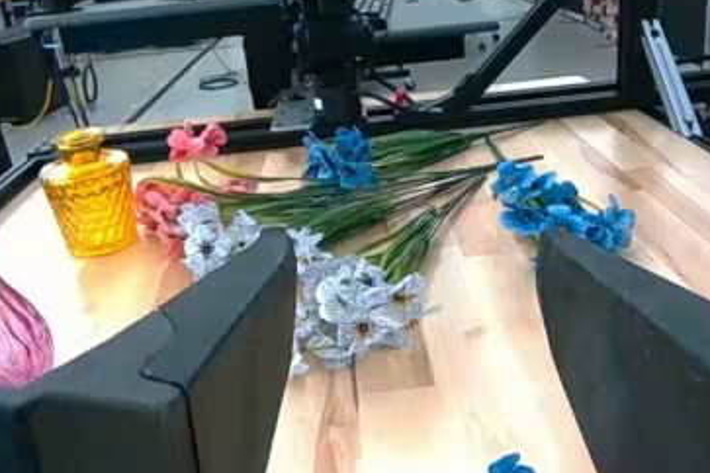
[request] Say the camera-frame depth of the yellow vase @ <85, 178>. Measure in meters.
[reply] 0.521 meters or so.
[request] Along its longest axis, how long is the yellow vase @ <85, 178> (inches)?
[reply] 4.3 inches or so.
